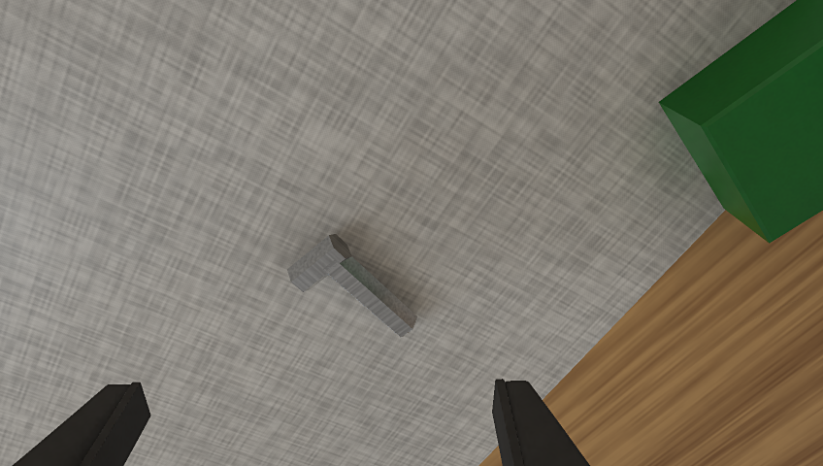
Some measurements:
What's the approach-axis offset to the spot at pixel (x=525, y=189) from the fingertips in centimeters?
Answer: 4.1 cm in the pointing direction.
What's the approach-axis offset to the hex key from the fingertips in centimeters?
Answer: 3.2 cm in the pointing direction.
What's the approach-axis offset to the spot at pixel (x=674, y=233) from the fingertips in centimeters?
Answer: 4.3 cm in the pointing direction.
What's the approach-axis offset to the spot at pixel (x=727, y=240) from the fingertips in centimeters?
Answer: 4.4 cm in the pointing direction.
